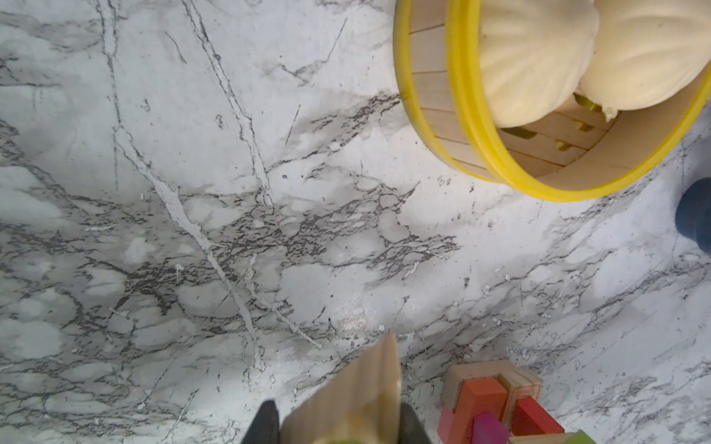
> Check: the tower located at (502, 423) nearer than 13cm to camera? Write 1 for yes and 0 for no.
0
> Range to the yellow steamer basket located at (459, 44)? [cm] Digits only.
15.5
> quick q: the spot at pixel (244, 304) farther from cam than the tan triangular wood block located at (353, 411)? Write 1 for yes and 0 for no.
1
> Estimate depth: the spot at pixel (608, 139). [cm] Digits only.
23.6
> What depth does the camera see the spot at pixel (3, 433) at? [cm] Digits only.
19.4
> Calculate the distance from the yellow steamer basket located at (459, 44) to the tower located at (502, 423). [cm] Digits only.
25.7
